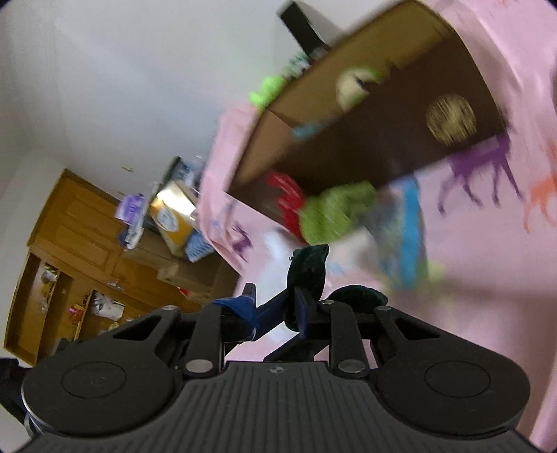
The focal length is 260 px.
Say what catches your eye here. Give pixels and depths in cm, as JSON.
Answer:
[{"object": "wooden cabinet", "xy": [70, 244], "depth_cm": 179.0}, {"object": "box", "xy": [348, 146], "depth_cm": 20.6}]

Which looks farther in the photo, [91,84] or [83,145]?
[83,145]

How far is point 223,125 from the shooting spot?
2.793 feet

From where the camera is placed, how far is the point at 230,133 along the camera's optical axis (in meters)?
0.811

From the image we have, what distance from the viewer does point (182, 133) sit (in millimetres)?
1091

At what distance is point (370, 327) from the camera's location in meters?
0.080

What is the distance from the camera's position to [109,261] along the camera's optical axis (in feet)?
6.567

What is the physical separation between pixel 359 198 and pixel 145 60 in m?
0.955

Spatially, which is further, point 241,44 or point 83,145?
point 83,145

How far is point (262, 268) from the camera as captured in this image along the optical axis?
374 mm

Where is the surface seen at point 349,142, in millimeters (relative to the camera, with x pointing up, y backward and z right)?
(70, -201, 59)

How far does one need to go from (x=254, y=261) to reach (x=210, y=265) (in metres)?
0.910

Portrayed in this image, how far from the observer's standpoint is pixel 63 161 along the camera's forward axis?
68.10 inches

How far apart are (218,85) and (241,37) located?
22.3 centimetres

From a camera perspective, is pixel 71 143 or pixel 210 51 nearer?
pixel 210 51

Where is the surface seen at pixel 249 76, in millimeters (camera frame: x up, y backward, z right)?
(487, -738, -91)

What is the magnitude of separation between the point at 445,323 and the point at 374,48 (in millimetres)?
341

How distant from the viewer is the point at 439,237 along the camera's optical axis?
0.176 m
